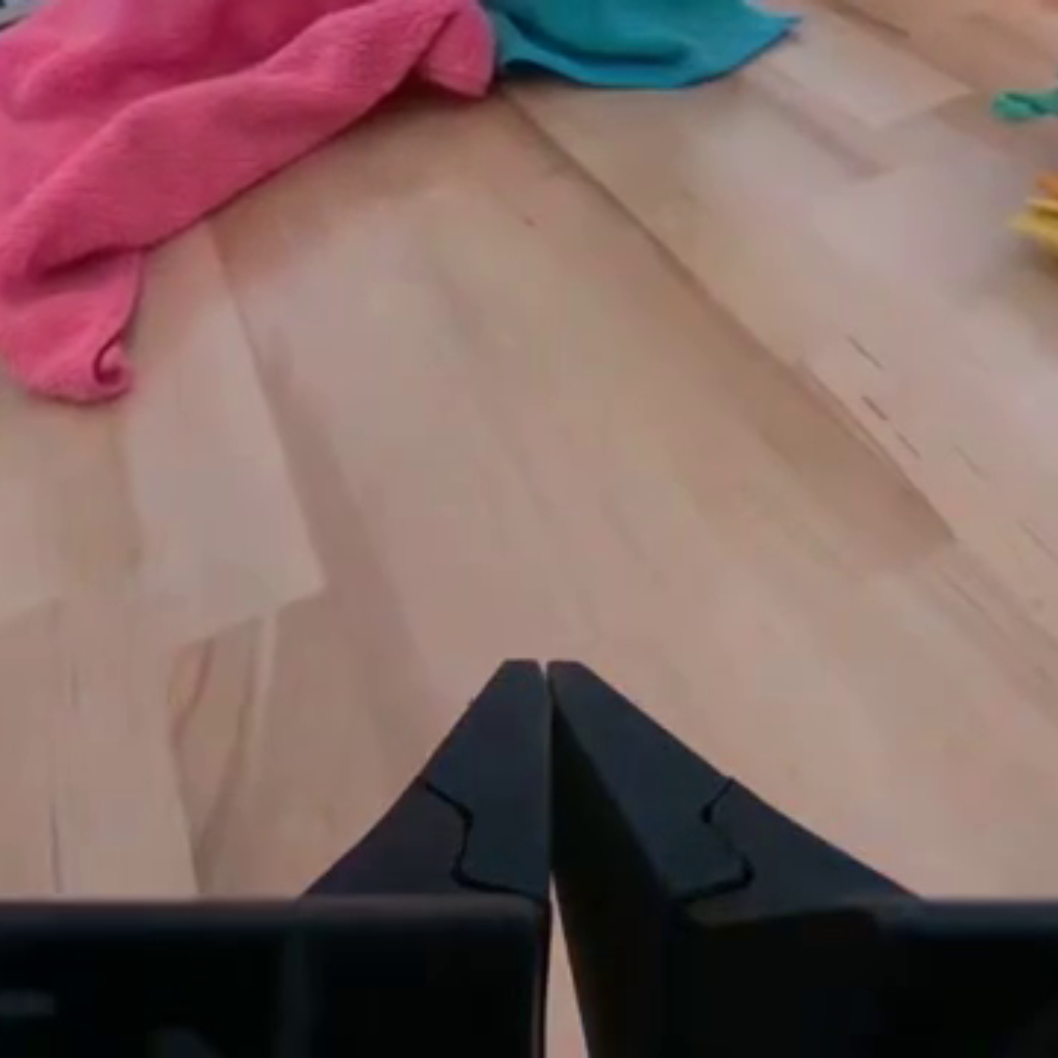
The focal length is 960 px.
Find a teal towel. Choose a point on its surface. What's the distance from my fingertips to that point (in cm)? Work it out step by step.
Where the fingertips would meet: at (560, 698), depth: about 10.9 cm
Teal towel: at (621, 57), depth: about 39.8 cm
Forward = object depth - fingertip depth = 39.8 - 10.9 = 28.9 cm
Right of the fingertips: about 5.4 cm
Down from the fingertips: about -21.8 cm
Straight-line distance = sqrt(forward^2 + right^2 + down^2) = sqrt(28.9^2 + 5.4^2 + (-21.8)^2) = 36.6 cm
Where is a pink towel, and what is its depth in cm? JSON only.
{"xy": [136, 104], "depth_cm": 35.6}
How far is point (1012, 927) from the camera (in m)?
0.04
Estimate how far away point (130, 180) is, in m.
0.35
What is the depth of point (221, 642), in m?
0.24
